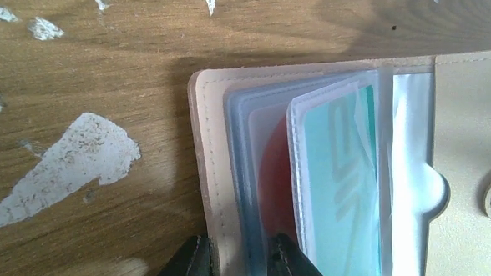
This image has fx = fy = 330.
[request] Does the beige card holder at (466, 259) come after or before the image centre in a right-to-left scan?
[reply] Before.
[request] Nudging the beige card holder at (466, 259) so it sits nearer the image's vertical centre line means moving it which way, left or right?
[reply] Left.
